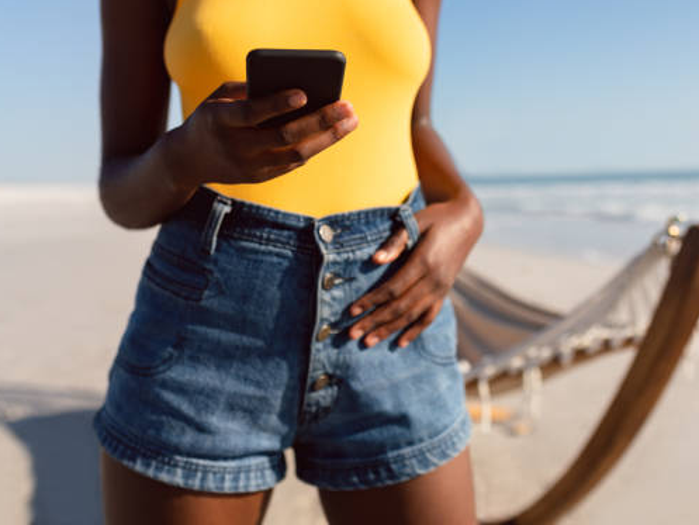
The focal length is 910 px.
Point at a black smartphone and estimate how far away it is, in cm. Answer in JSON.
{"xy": [296, 76], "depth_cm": 65.1}
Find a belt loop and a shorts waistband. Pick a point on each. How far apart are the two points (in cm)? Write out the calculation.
Belt loop: at (215, 223), depth ≈ 82.0 cm
Shorts waistband: at (296, 223), depth ≈ 83.4 cm
Difference in the image plane ≈ 7.1 cm
Depth difference = 83.4 − 82.0 = 1.4 cm
Straight-line distance = √(difference in the image plane² + depth difference²) = √(7.1² + 1.4²) = 7.2 cm
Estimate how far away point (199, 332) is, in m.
0.824
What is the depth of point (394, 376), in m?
0.870
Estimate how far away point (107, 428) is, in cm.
85.4
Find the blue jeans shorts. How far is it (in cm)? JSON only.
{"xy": [276, 356], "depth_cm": 83.4}
